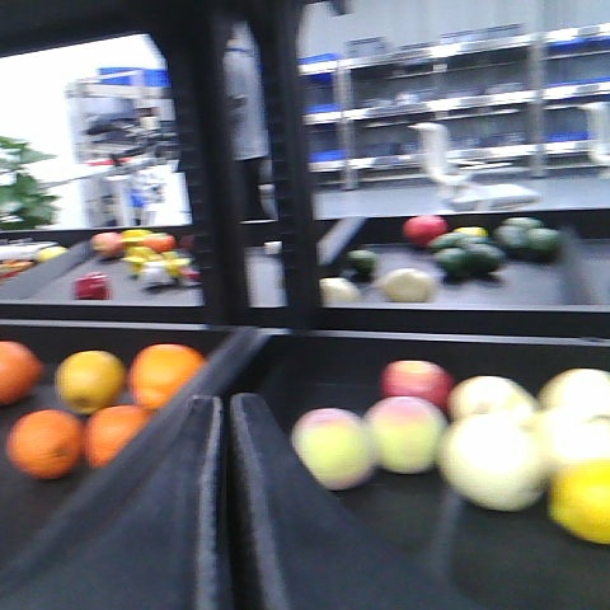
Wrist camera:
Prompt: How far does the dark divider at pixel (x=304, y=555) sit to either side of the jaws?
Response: 8 millimetres to the right

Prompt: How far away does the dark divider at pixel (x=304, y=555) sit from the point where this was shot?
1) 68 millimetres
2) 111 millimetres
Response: 1

